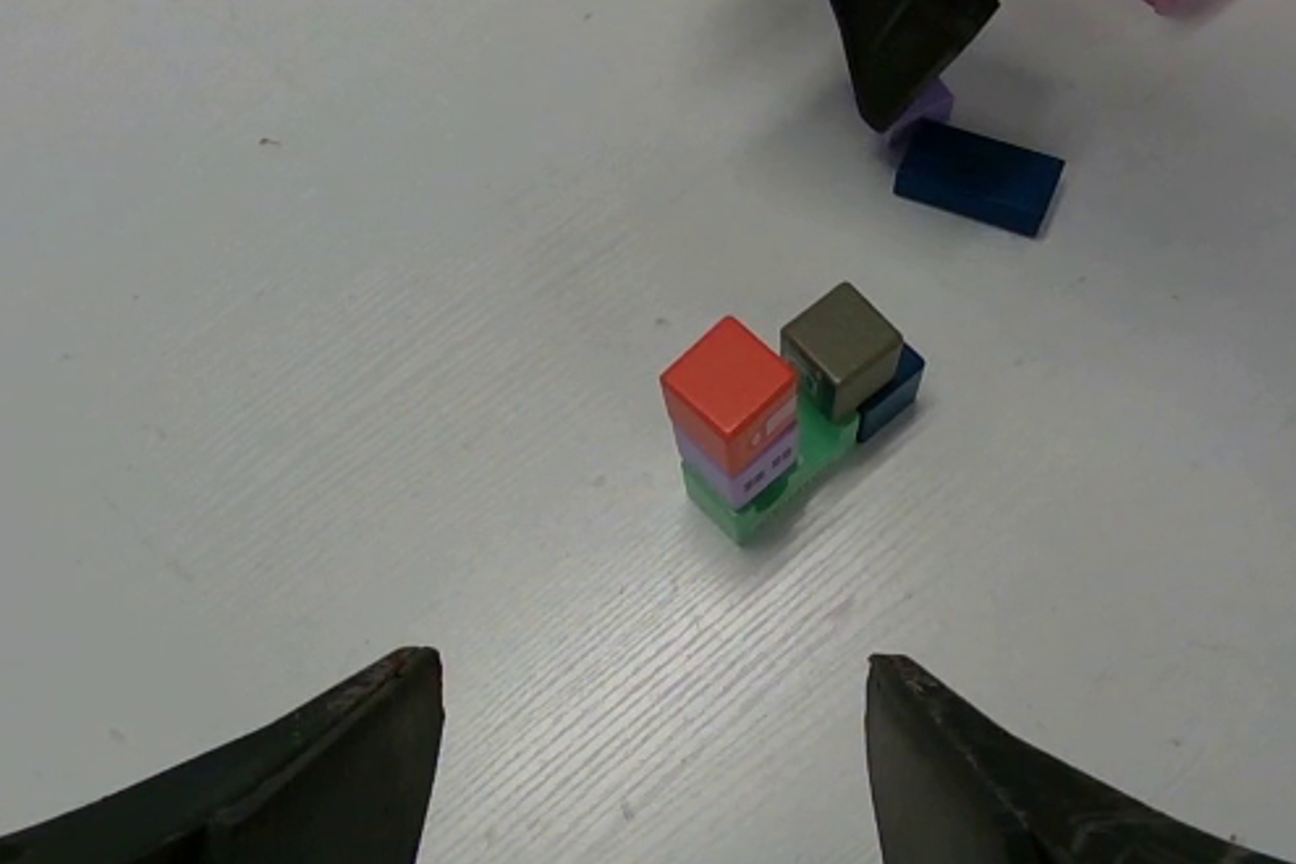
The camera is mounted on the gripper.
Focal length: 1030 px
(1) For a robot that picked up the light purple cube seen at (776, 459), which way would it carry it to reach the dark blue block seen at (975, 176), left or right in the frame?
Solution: right
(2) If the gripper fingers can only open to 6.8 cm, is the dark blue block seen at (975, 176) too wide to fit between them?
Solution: No.
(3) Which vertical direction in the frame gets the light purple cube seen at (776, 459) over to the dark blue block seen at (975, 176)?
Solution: up
